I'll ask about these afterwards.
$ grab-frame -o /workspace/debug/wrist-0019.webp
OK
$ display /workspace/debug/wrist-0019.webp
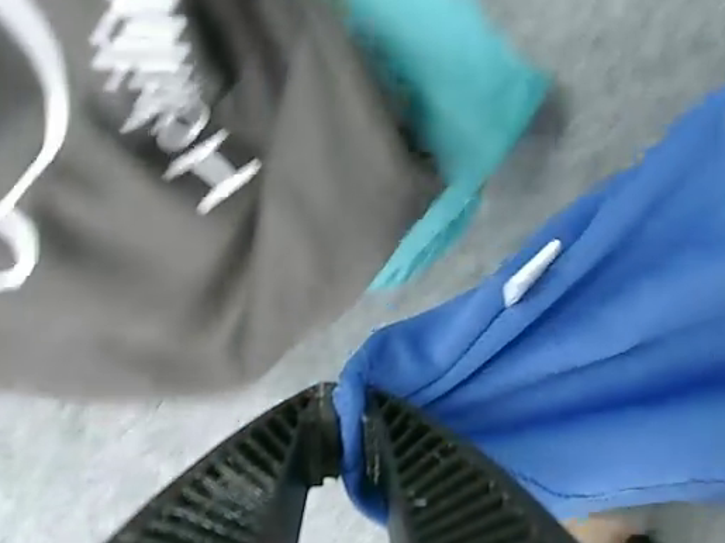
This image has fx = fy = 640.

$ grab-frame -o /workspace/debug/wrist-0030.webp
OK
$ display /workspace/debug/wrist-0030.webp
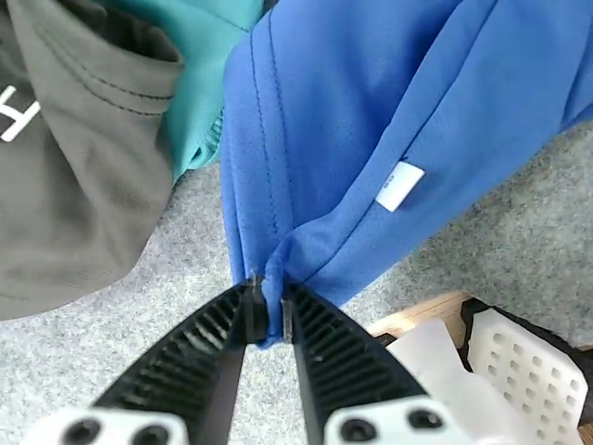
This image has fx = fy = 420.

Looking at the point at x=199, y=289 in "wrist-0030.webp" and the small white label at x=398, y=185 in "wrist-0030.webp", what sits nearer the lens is the small white label at x=398, y=185 in "wrist-0030.webp".
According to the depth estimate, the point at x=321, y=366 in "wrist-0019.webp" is 25.9 centimeters from the camera.
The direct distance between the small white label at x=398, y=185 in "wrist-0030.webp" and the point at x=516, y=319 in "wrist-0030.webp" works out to 12.5 centimeters.
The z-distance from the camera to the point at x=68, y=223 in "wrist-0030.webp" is 17.2 centimeters.
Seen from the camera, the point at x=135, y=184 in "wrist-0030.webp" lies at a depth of 16.3 centimeters.
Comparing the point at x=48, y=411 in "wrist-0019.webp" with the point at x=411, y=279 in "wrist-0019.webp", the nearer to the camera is the point at x=411, y=279 in "wrist-0019.webp".
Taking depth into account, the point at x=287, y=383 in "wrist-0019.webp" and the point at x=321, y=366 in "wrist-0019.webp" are 1.6 centimeters apart.
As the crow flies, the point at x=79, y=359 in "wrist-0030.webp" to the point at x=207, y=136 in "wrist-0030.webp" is 16.7 centimeters.
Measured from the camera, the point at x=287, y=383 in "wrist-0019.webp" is 26.2 centimeters away.
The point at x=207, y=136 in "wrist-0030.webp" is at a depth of 17.3 centimeters.
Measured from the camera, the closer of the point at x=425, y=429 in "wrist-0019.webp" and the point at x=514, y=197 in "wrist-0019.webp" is the point at x=425, y=429 in "wrist-0019.webp".
